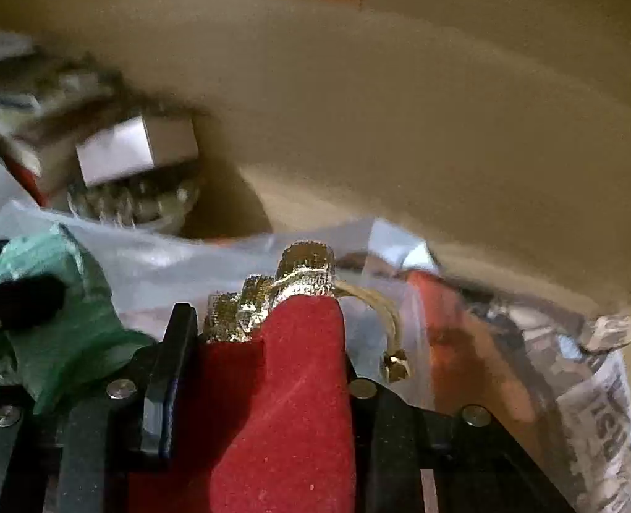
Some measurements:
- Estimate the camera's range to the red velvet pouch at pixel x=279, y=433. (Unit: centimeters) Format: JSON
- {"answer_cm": 7.9}
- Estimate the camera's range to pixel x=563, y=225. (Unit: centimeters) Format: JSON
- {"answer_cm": 25.9}
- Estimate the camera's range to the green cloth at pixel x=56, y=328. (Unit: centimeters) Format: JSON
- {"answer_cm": 12.0}
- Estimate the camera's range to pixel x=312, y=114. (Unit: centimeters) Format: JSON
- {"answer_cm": 26.5}
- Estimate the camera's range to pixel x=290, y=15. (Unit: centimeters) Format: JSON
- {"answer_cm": 22.1}
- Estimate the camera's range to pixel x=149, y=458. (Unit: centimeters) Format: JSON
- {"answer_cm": 6.5}
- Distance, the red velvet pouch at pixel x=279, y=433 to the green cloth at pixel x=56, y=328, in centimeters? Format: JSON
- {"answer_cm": 10.0}
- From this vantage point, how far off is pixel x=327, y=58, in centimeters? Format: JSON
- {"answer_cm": 23.5}
